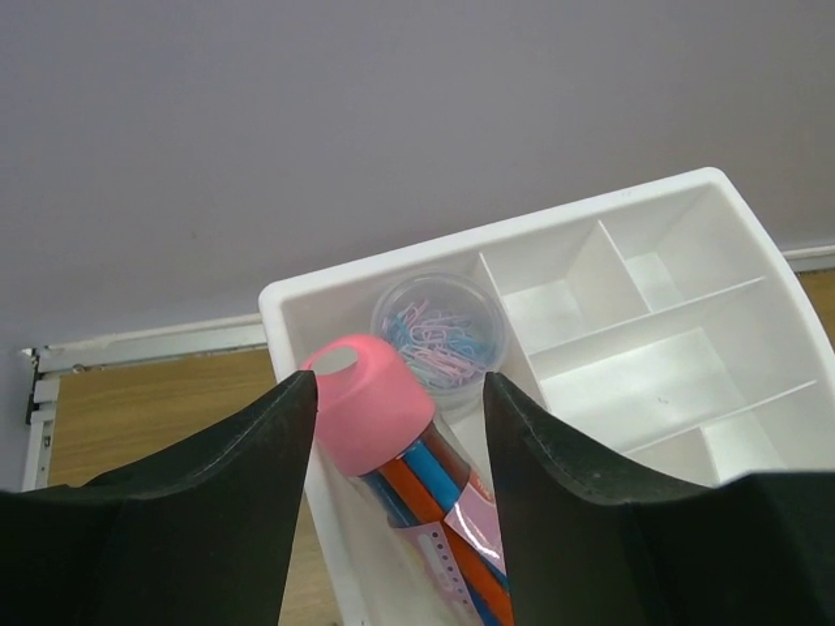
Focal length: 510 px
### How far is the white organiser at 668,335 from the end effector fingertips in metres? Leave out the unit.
0.187

